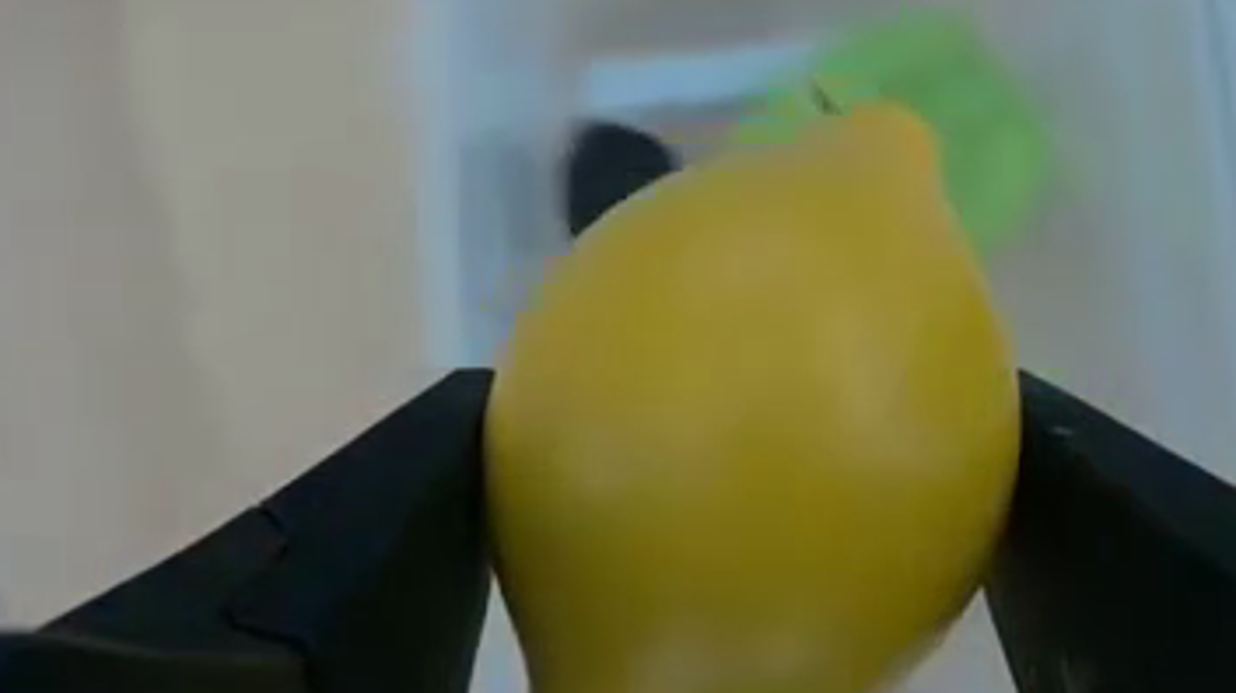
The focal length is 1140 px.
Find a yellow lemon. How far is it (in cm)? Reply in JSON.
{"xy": [754, 435], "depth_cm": 7.9}
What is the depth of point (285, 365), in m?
0.25
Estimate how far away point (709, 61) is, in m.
0.25
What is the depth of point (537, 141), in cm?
25.1
